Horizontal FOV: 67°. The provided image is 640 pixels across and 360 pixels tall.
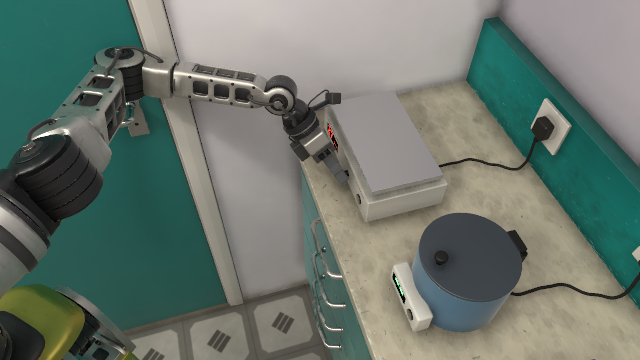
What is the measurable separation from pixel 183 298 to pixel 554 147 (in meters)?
1.29

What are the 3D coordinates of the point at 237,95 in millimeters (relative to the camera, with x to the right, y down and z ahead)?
(-152, -156, 895)

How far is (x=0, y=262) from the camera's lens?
0.55 m

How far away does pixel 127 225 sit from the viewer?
1.31m

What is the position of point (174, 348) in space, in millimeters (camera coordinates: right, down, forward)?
(-516, 597, 1718)

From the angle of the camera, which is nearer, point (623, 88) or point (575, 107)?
point (623, 88)

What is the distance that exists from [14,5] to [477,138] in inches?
37.47

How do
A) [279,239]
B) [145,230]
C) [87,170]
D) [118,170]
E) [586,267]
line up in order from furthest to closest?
[279,239] > [145,230] > [118,170] > [586,267] > [87,170]

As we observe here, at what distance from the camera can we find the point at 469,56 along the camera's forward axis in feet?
3.94

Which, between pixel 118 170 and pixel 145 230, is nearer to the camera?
pixel 118 170

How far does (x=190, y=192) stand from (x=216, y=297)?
61.8 cm

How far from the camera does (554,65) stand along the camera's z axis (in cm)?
98.7

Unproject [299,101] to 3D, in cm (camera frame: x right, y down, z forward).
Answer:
(-3.9, -15.1, 93.3)

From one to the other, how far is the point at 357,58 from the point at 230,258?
796 mm

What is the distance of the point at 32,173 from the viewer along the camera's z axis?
23.29 inches

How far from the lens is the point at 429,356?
811mm

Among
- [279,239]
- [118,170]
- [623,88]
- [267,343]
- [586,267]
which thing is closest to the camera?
[623,88]

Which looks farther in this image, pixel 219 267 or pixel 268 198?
pixel 219 267

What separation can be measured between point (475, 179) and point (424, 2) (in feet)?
1.30

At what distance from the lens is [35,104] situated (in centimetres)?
95.6

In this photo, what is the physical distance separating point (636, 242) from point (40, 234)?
918 millimetres

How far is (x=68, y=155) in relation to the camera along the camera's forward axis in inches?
24.09

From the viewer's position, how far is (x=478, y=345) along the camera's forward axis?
0.82m
